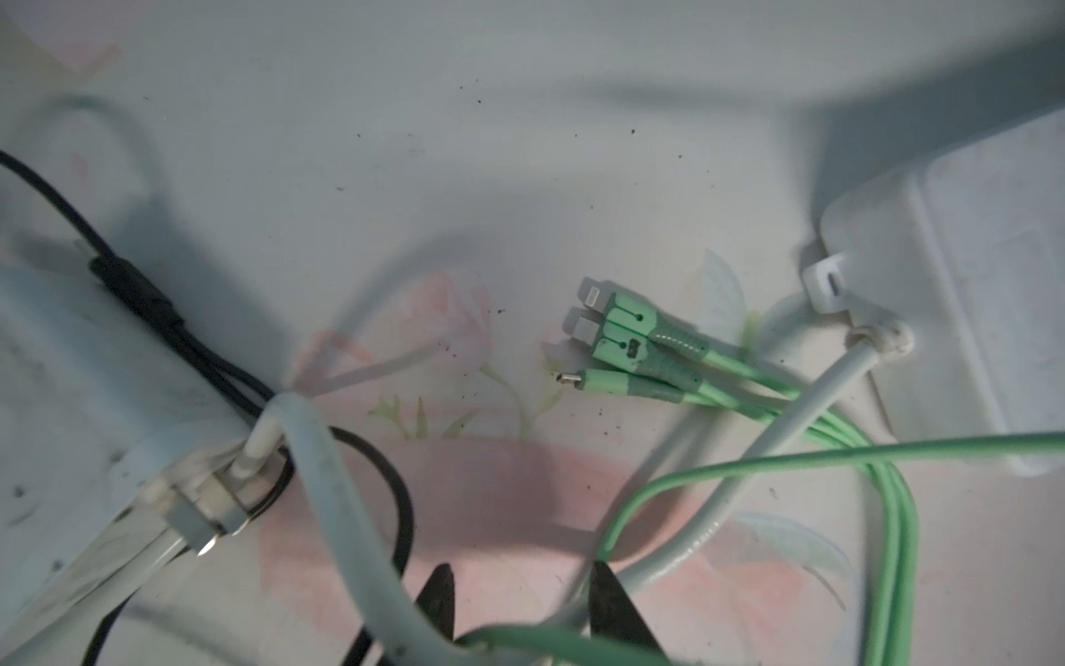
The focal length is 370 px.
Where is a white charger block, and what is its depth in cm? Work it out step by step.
Position in the image: (944, 241)
Edge pixels: (934, 156), (934, 438)
Apparent size = 438 - 156 = 282 px
Physical size ≈ 7.1 cm
Depth = focal length × physical size / apparent size = 370 × 7.1 / 282 = 9.3 cm
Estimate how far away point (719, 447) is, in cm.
11.6
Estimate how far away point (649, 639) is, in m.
0.068
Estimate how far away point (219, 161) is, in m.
0.113
